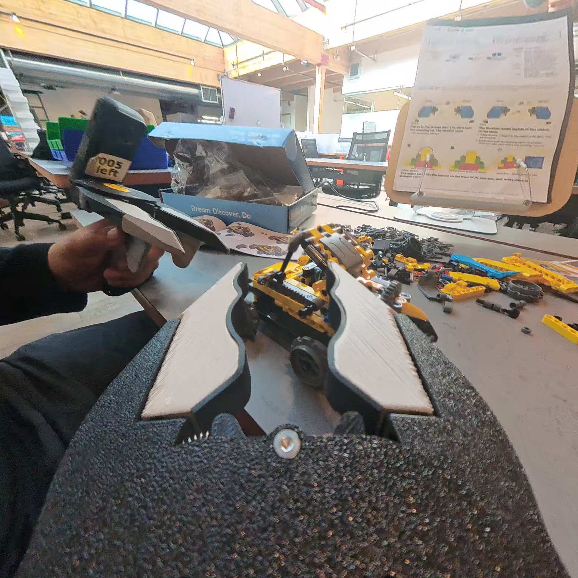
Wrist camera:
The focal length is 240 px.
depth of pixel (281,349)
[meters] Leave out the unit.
0.216
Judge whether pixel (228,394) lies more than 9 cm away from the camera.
no
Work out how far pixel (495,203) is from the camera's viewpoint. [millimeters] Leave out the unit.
481
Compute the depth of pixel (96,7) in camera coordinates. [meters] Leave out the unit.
4.909
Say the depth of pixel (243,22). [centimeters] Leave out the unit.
487.6
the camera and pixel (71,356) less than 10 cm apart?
no
